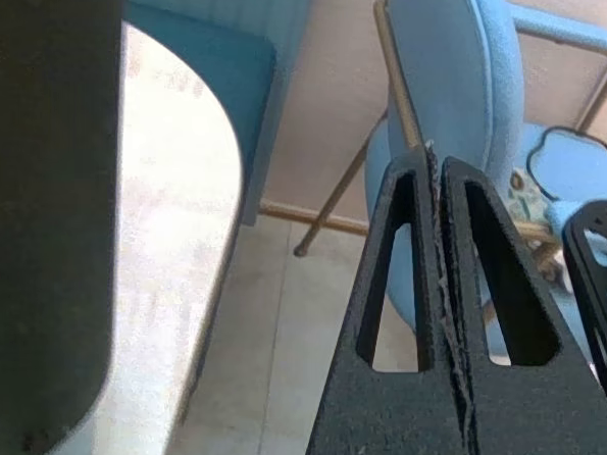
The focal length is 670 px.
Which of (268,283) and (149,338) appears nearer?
(149,338)

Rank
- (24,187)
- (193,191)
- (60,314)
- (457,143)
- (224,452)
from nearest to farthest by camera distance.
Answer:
(24,187), (60,314), (193,191), (457,143), (224,452)

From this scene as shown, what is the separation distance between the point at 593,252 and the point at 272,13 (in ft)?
2.715

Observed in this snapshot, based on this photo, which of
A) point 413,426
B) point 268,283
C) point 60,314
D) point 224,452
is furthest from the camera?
point 268,283

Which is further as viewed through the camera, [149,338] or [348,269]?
[348,269]

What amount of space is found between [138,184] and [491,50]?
1.216 ft

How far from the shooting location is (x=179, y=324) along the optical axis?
0.234 metres

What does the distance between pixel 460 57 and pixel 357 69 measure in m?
0.630

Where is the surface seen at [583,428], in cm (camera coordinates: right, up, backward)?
(3.1, -2.2, -7.1)

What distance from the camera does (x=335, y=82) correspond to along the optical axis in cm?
122.2

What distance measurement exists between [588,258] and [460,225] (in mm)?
344

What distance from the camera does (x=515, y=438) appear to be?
0.071 meters

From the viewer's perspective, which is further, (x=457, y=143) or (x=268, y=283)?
(x=268, y=283)

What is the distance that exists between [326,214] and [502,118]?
85.2 cm

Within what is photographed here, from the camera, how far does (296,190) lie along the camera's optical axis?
1.400m

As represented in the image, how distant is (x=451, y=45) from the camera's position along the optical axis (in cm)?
60.8

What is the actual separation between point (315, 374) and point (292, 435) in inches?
5.16

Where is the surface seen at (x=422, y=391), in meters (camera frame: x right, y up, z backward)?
(0.014, -0.019, -0.077)

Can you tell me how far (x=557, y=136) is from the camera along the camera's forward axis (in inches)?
44.12

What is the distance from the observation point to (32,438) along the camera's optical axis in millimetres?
136

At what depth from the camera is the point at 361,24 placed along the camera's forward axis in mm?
1145

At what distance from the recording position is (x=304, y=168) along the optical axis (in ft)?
4.466

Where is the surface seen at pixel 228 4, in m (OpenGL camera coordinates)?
(-0.123, 0.371, -1.103)
